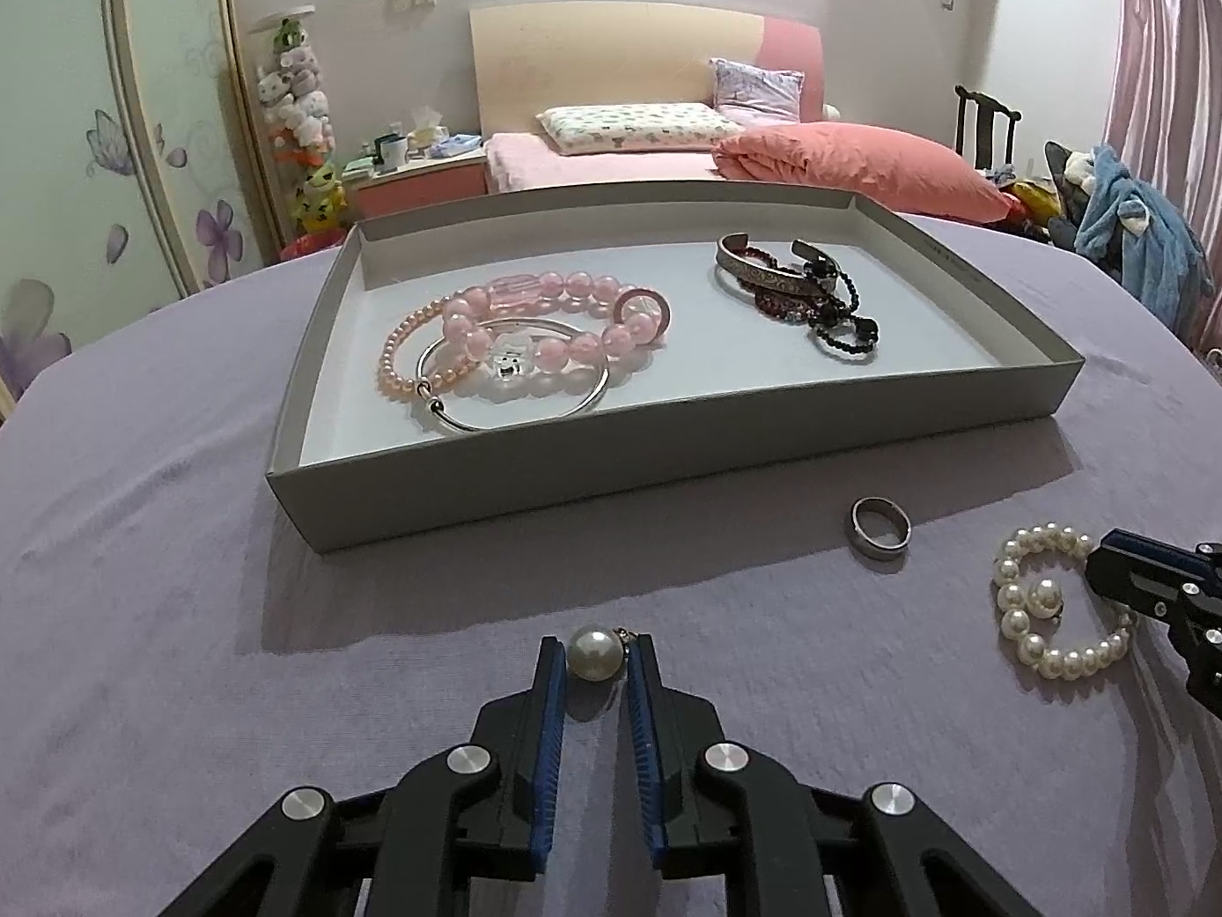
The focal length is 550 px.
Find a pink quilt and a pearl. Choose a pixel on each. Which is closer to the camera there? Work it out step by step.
Pink quilt: at (521, 159), depth ~ 138.4 cm
Pearl: at (595, 648), depth ~ 12.0 cm
Comparison: 12.0 < 138.4
Closer: pearl
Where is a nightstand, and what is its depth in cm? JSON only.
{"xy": [429, 180], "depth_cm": 146.9}
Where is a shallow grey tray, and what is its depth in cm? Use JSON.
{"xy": [693, 414], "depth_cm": 13.9}
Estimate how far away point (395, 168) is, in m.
1.44
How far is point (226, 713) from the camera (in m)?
0.12
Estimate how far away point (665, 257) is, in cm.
26.5
